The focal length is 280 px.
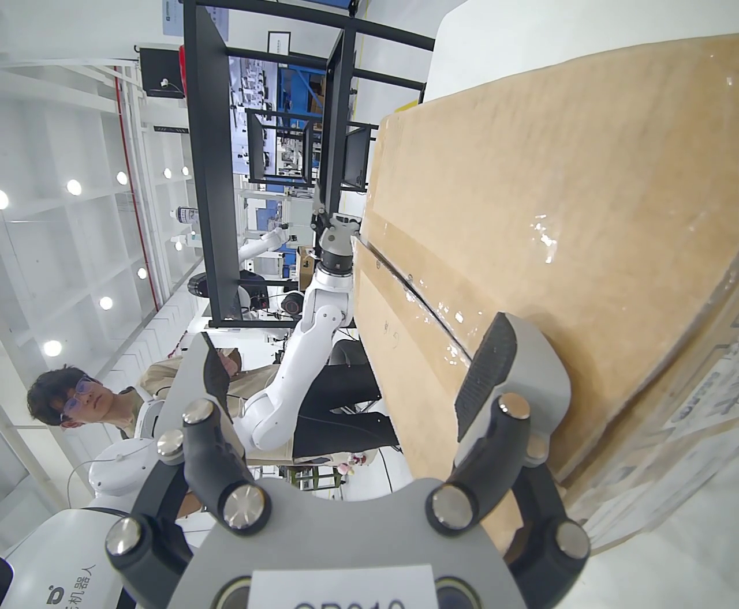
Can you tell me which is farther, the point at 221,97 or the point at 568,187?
the point at 221,97

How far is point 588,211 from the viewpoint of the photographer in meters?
0.078

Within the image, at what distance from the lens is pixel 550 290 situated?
0.297 feet

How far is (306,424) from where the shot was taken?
896 millimetres

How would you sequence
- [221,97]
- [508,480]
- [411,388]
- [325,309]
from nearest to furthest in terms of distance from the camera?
[508,480]
[411,388]
[325,309]
[221,97]

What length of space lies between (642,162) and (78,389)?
128.4 centimetres

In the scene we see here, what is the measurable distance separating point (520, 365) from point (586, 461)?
1.46 inches

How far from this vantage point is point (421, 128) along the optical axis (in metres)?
0.187

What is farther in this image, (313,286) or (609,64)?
(313,286)

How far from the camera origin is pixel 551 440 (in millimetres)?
88

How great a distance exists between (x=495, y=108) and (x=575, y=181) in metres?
0.060

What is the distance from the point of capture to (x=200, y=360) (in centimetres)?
9.6

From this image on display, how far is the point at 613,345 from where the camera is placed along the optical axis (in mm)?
70

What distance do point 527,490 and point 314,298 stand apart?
0.504 meters

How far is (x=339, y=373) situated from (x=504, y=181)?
955 mm

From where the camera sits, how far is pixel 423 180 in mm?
185

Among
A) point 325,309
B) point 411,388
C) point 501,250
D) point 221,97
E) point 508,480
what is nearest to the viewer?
point 508,480

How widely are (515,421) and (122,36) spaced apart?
379.4 centimetres

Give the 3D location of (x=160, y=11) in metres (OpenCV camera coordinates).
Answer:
(-1.714, -2.451, 2.105)

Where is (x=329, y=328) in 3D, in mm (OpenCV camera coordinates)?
(-64, 61, 547)

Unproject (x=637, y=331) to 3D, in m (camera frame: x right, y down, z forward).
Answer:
(0.068, 0.008, 0.065)

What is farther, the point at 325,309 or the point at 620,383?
the point at 325,309

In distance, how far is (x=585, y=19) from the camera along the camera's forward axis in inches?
8.88
